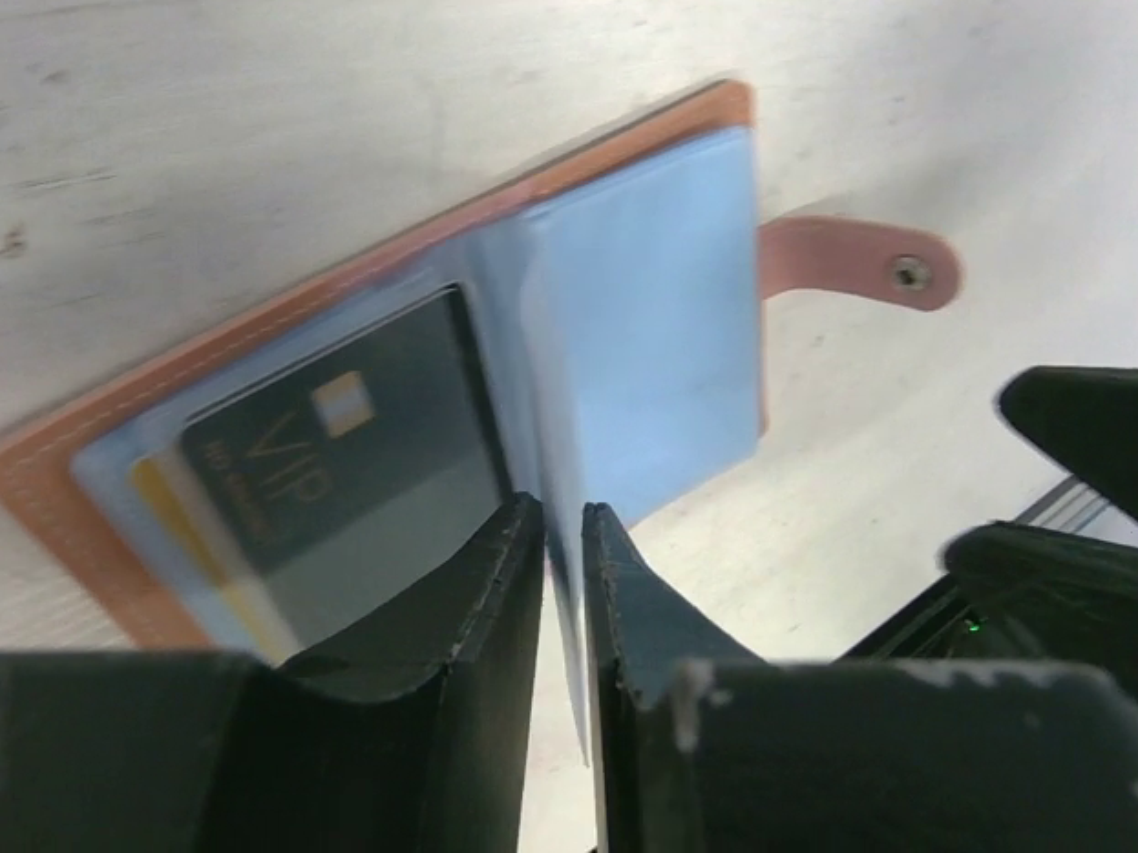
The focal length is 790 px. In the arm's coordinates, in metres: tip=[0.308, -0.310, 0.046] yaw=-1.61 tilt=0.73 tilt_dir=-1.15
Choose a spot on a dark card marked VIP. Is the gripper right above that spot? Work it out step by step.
Dark card marked VIP: at (349, 455)
Spot straight below the gripper: (485, 450)
Error right in the picture: about -0.028 m
Error up in the picture: about 0.012 m
Picture right, in the arm's axes = (cos(yaw), sin(yaw)) = (cos(-1.61), sin(-1.61)) = (-0.039, -0.999)
Picture up, in the arm's axes = (-sin(yaw), cos(yaw)) = (0.999, -0.039)
Move = error right * picture right + error up * picture up = -0.028 * (-0.039, -0.999) + 0.012 * (0.999, -0.039) = (0.013, 0.028) m
Target = tip + move = (0.308, -0.310) + (0.013, 0.028) = (0.321, -0.282) m
Distance to move = sqrt(0.013^2 + 0.028^2) = 0.031 m
Lined up (within 0.02 m)? 0.031 >= 0.02, so no
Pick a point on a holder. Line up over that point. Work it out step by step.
Holder: at (439, 265)
Spot straight below the gripper: (485, 450)
Error right in the picture: about -0.004 m
Error up in the picture: about 0.040 m
Picture right, in the arm's axes = (cos(yaw), sin(yaw)) = (cos(-1.61), sin(-1.61)) = (-0.039, -0.999)
Picture up, in the arm's axes = (-sin(yaw), cos(yaw)) = (0.999, -0.039)
Move = error right * picture right + error up * picture up = -0.004 * (-0.039, -0.999) + 0.040 * (0.999, -0.039) = (0.040, 0.002) m
Target = tip + move = (0.308, -0.310) + (0.040, 0.002) = (0.348, -0.308) m
Distance to move = sqrt(0.040^2 + 0.002^2) = 0.040 m
Lined up before the move (within 0.02 m)? 0.040 >= 0.02, so no
